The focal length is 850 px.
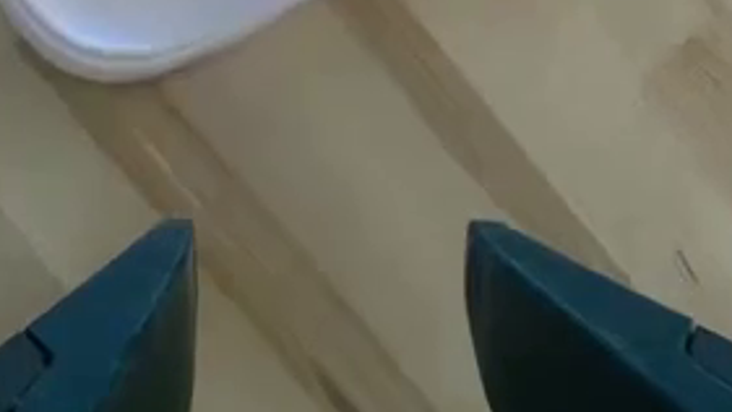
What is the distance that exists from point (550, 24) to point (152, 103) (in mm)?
129

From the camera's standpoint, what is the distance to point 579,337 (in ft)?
0.270

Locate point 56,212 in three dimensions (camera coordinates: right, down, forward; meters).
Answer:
(-0.086, 0.002, 0.230)

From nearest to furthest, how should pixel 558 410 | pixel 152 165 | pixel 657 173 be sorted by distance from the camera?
pixel 558 410, pixel 152 165, pixel 657 173

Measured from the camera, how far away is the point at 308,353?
0.248 meters

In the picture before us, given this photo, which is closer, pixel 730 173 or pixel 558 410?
pixel 558 410

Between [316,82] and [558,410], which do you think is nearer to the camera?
[558,410]

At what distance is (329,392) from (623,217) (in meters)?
0.108

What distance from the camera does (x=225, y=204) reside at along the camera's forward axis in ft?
0.799

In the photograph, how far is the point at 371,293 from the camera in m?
0.254

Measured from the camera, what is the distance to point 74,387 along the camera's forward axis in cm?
6.3

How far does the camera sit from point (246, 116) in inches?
9.70

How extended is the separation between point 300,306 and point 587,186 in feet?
0.322

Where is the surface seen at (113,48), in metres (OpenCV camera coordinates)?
(-0.066, -0.041, 0.212)

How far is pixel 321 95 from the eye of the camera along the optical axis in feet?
0.830

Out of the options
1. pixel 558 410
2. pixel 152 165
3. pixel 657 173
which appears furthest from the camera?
pixel 657 173

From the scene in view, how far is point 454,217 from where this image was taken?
262mm

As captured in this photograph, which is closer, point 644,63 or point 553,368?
point 553,368

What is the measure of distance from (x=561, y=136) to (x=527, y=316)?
19.0 centimetres

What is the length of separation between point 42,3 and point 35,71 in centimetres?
3.1

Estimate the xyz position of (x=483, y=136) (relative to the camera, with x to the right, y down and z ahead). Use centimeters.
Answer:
(3.5, -2.2, 26.6)

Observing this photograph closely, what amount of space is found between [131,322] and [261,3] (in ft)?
0.557

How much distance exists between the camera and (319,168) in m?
0.252
